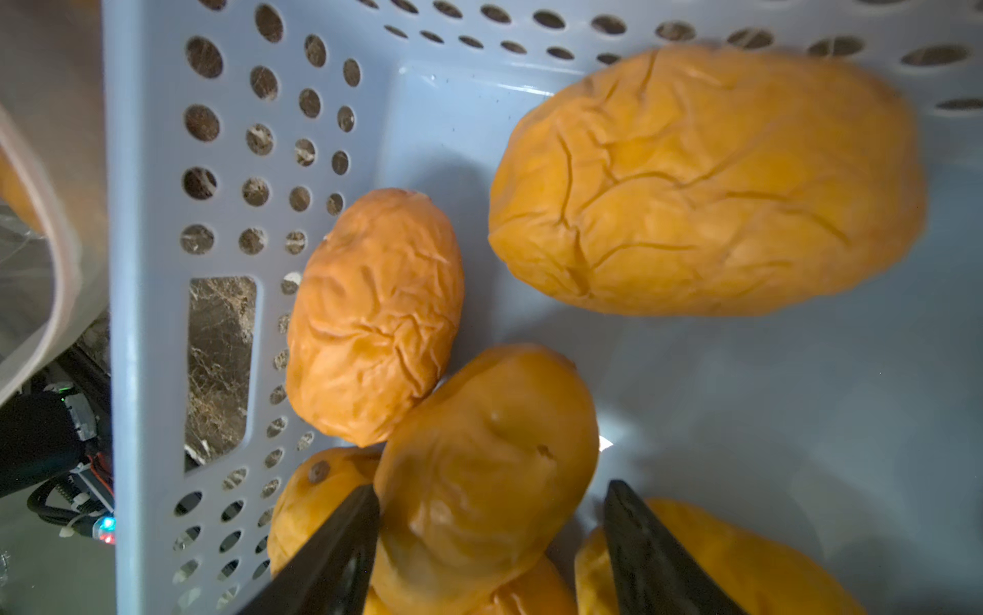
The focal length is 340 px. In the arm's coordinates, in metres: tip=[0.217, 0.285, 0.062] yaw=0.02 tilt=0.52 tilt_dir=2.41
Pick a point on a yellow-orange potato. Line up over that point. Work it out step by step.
Yellow-orange potato: at (489, 457)
Spot straight below the gripper: (492, 501)
Error right in the image ≈ 0.002 m
Error up in the image ≈ 0.017 m
Image right, in the arm's axes = (cos(yaw), sin(yaw)) = (cos(0.02), sin(0.02)) = (1.000, 0.020)
Image up, in the arm's axes = (-sin(yaw), cos(yaw)) = (-0.020, 1.000)
Move = error right * image right + error up * image up = 0.002 * (1.000, 0.020) + 0.017 * (-0.020, 1.000) = (0.002, 0.017) m
Goal = tip + move = (0.217, 0.285) + (0.002, 0.017) = (0.219, 0.302) m
Distance to move = sqrt(0.002^2 + 0.017^2) = 0.017 m
Lined up before moving (within 0.02 m)? 0.017 < 0.02, so yes
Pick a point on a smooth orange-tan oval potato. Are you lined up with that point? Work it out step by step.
Smooth orange-tan oval potato: at (380, 295)
Spot straight below the gripper: (492, 501)
Error right in the image ≈ -0.036 m
Error up in the image ≈ 0.052 m
Image right, in the arm's axes = (cos(yaw), sin(yaw)) = (cos(0.02), sin(0.02)) = (1.000, 0.020)
Image up, in the arm's axes = (-sin(yaw), cos(yaw)) = (-0.020, 1.000)
Move = error right * image right + error up * image up = -0.036 * (1.000, 0.020) + 0.052 * (-0.020, 1.000) = (-0.037, 0.051) m
Goal = tip + move = (0.217, 0.285) + (-0.037, 0.051) = (0.180, 0.336) m
Distance to move = sqrt((-0.037)^2 + 0.051^2) = 0.063 m
Lined up (within 0.02 m)? 0.063 >= 0.02, so no
